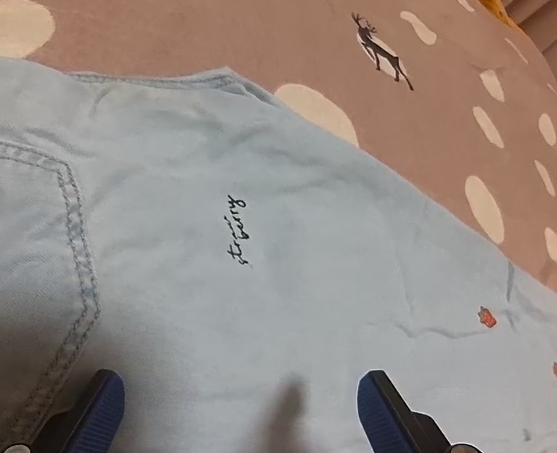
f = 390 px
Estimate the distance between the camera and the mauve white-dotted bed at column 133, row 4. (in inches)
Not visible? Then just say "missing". About 8.2 in.
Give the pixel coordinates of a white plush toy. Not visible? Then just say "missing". missing
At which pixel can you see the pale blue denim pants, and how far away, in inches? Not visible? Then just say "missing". column 182, row 244, 5.6 in
